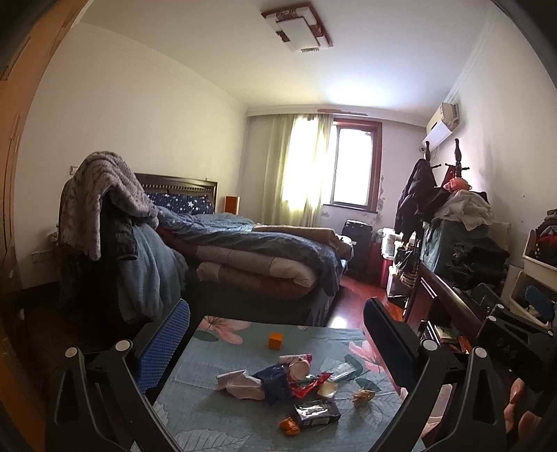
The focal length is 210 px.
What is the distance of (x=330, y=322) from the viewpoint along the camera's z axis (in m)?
1.623

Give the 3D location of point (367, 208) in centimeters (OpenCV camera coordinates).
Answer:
(144.7, -48.3, 311.1)

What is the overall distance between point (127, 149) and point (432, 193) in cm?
274.0

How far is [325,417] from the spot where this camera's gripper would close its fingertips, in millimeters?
365

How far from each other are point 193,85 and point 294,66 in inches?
55.05

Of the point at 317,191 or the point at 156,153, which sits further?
the point at 317,191

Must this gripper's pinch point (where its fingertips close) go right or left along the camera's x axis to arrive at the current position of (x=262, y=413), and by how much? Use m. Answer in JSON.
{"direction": "left", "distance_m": 0.026}

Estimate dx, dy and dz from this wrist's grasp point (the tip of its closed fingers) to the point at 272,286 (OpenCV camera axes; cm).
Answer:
(-1.1, 15.7, 71.8)

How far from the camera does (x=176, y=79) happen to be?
194.3 centimetres

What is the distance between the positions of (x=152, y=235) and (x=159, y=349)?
863 mm

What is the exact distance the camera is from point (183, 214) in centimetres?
216.0

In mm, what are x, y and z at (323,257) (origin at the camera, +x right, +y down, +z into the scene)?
(193, 73, 830)

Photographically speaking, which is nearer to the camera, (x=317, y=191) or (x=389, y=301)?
(x=389, y=301)

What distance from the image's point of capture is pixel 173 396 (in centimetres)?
31.4

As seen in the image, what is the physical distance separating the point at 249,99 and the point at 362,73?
6.693 ft

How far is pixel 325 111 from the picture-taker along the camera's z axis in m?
3.009

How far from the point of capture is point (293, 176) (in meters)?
3.409

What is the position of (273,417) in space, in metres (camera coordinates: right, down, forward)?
(-0.004, 0.353, 0.311)

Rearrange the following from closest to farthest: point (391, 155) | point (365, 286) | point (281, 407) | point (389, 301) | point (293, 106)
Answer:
point (281, 407)
point (389, 301)
point (365, 286)
point (391, 155)
point (293, 106)

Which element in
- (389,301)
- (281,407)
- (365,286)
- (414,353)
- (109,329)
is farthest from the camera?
(365,286)

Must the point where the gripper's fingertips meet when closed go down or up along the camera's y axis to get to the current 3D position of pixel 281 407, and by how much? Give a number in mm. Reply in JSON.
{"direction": "down", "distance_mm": 314}

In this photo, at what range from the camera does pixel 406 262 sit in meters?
1.715

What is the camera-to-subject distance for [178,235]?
1098mm

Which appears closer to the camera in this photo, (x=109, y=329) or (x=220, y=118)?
(x=109, y=329)

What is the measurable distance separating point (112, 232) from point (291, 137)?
3.353 metres

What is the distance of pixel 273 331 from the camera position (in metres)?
0.629

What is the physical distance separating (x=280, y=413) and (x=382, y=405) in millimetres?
237
